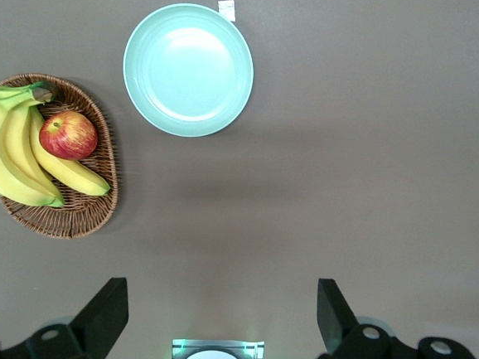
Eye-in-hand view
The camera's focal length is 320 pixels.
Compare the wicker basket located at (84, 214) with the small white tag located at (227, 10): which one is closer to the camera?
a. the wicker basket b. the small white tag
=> b
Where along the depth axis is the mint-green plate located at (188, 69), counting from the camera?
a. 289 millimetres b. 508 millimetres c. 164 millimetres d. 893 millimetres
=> b
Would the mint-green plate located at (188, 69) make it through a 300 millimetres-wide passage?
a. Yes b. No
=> a
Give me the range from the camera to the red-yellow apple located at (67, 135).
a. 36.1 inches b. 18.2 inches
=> b
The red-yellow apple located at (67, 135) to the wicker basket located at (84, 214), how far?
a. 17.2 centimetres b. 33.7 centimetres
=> a
